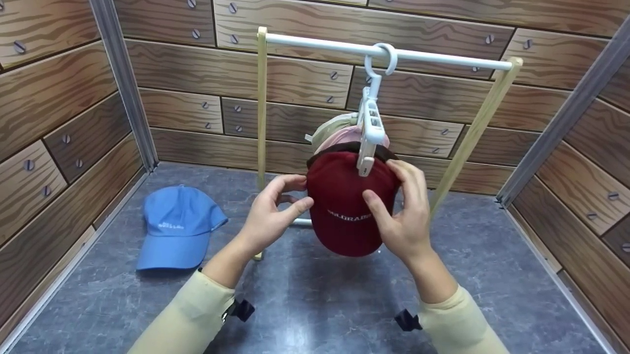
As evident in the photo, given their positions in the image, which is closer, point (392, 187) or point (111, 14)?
point (392, 187)

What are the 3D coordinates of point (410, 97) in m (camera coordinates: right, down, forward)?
(0.286, -0.202, 0.729)

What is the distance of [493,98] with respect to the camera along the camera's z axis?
48.9 cm

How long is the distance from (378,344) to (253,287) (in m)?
0.269

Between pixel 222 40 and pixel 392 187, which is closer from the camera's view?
pixel 392 187

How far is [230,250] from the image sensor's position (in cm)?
41.6

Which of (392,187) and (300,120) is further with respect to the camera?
(300,120)

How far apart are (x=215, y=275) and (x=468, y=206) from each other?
789 mm

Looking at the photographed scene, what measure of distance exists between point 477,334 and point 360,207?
9.55 inches

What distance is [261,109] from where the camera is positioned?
1.633 feet

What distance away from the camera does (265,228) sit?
421mm

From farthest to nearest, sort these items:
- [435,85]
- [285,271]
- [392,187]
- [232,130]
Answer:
[232,130]
[435,85]
[285,271]
[392,187]

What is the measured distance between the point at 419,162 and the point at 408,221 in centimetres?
52.3

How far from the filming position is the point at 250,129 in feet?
2.666

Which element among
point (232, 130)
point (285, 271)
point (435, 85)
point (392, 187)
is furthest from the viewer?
point (232, 130)

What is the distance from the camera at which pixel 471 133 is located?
534 millimetres

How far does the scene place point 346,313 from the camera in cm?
54.2

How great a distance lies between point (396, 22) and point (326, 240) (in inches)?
20.55

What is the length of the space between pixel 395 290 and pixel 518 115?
60.7 centimetres

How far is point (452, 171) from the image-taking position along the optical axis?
0.588 m

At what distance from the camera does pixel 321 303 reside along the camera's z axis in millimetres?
555

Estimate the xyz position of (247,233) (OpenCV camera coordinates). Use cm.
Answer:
(-9.1, 9.8, 42.4)

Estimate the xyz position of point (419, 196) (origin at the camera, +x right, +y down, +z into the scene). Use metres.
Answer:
(0.174, 0.038, 0.407)
